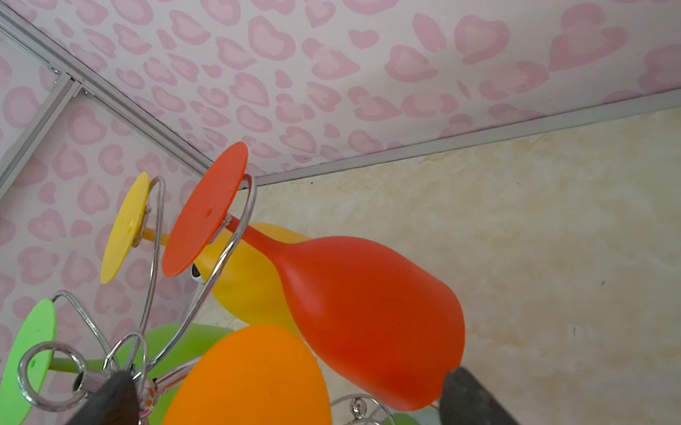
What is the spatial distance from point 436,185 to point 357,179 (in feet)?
0.468

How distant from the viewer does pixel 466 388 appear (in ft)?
0.306

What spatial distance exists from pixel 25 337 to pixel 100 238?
1.722ft

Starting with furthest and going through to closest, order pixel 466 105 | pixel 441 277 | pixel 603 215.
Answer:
pixel 466 105 > pixel 441 277 > pixel 603 215

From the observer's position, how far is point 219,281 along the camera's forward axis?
297mm

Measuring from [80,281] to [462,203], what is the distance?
2.198 ft

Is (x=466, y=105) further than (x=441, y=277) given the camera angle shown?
Yes

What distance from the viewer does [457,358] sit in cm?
21.0

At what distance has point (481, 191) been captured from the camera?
1.703 ft

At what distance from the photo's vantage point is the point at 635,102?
18.51 inches

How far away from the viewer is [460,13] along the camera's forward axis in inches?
17.25

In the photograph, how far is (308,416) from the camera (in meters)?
0.126

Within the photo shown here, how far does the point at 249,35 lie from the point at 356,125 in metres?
0.214

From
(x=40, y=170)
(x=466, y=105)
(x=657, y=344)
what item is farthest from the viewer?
(x=40, y=170)

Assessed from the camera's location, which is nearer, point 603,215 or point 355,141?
point 603,215

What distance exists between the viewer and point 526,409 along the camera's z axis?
0.400 metres

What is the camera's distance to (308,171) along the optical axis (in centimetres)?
76.8

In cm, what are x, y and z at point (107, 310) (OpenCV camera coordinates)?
(-45.0, 17.5, 74.7)

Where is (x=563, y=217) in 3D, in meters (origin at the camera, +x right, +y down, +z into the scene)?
(0.222, 0.001, 0.450)

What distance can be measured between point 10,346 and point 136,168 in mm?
357

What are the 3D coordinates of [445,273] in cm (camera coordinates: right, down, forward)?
(11.7, 6.3, 50.1)

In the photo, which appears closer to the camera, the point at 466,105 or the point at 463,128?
the point at 466,105

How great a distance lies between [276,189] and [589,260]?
0.522 metres
